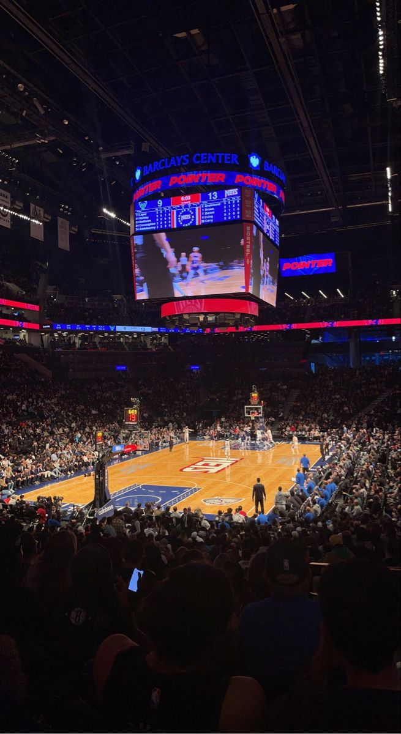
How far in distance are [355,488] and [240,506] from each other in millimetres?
3865

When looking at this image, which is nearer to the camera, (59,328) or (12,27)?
(12,27)

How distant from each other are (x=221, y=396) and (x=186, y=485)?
79.7 feet

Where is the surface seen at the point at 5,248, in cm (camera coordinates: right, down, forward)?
(-1685, -1022, 4228)

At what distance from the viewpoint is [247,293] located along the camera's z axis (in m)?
23.0

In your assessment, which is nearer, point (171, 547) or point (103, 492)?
point (171, 547)

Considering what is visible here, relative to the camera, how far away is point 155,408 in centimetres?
4444

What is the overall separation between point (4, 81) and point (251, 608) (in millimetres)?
22801

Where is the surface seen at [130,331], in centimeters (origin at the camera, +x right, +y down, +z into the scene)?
(-721, -360, 5016)

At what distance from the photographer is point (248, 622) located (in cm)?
250

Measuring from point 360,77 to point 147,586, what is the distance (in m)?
22.9

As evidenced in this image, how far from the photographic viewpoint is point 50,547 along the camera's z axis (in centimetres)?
369

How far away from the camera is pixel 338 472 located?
64.7 ft

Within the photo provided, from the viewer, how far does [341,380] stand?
143ft

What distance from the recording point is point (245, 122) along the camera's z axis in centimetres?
2456

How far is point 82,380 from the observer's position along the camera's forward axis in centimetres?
4531

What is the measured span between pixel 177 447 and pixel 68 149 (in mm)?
20503

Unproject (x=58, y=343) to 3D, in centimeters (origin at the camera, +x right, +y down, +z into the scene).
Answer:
(-1389, -231, 4794)

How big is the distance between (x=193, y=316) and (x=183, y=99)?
10.4 metres

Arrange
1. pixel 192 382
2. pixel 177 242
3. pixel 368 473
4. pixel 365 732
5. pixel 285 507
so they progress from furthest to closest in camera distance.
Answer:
pixel 192 382
pixel 177 242
pixel 368 473
pixel 285 507
pixel 365 732

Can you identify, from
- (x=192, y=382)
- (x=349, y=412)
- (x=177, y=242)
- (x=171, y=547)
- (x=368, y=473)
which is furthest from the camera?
(x=192, y=382)

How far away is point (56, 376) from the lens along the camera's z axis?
4384 cm

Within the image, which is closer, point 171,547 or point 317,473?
point 171,547
